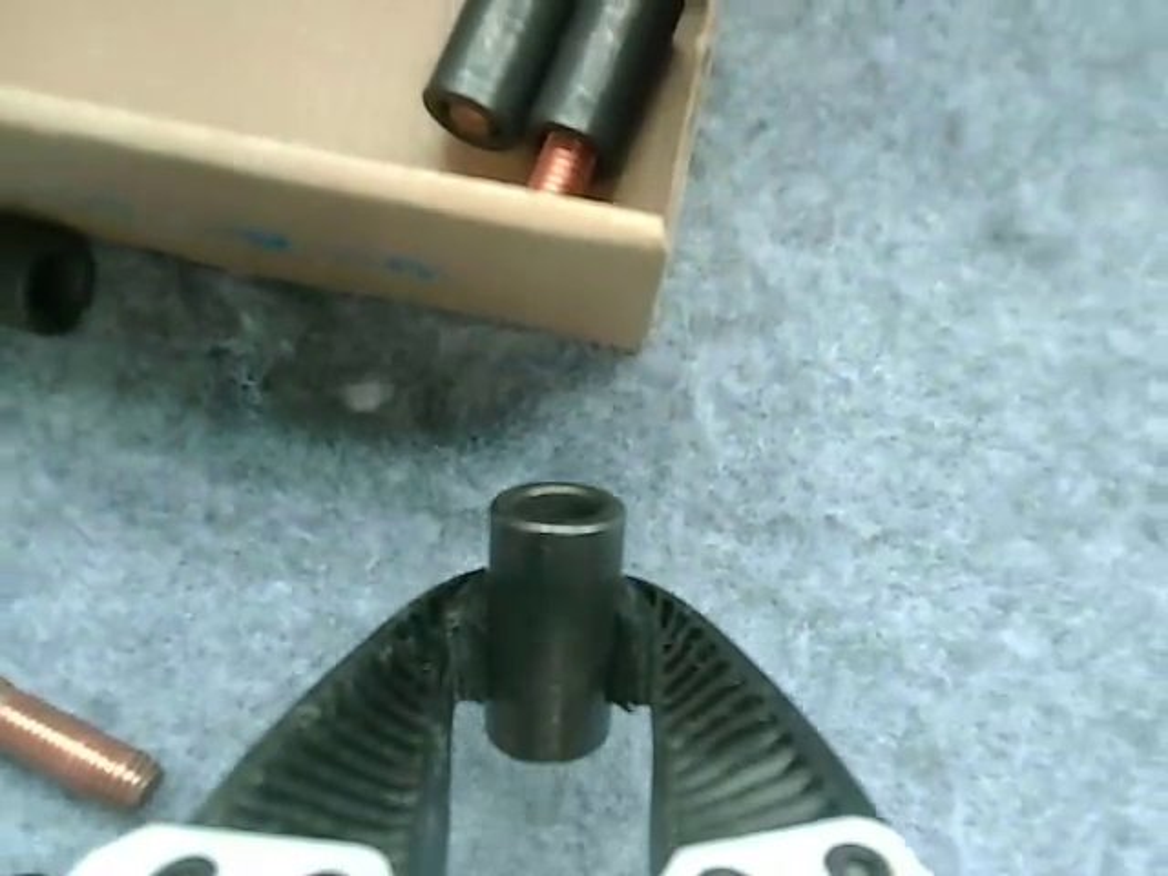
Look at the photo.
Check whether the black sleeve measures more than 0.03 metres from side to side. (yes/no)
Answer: no
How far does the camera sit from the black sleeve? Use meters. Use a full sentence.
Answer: From where the picture was taken, the black sleeve is about 0.107 metres away.
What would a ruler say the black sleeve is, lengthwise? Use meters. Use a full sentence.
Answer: The longest side of the black sleeve is approximately 0.038 metres.
